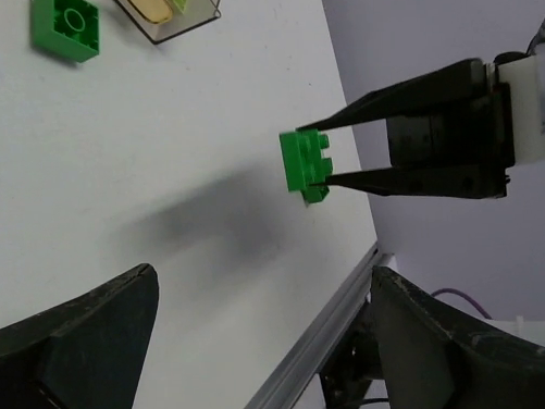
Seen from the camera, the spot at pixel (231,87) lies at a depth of 43.4 cm.
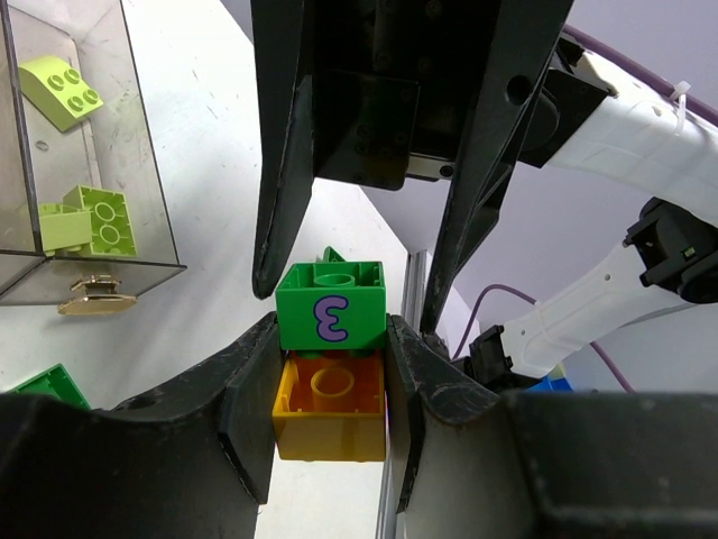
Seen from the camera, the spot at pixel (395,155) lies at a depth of 18.6 cm.
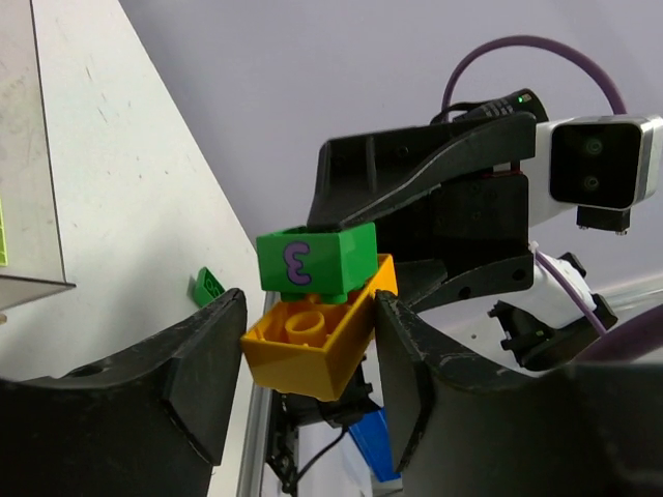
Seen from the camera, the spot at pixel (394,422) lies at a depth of 9.9 cm.
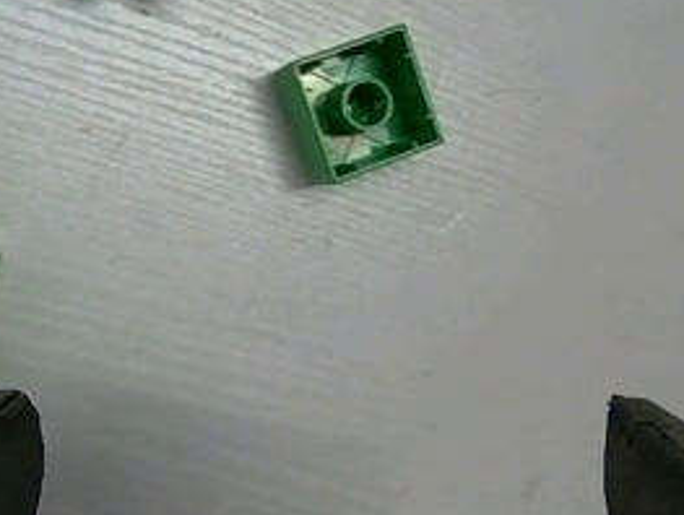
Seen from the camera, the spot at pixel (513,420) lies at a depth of 29.7 cm.
